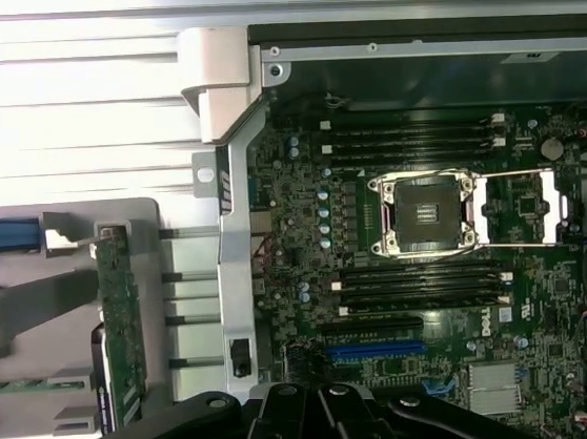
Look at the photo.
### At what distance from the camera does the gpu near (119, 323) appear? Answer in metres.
0.308m.

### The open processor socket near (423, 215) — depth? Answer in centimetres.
36.3cm.

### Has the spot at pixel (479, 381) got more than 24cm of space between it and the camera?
Yes.

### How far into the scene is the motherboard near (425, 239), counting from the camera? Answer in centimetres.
36.3cm.

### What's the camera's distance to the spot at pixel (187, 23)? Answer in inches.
14.7in.

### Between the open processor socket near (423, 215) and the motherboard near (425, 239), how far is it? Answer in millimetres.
21mm.

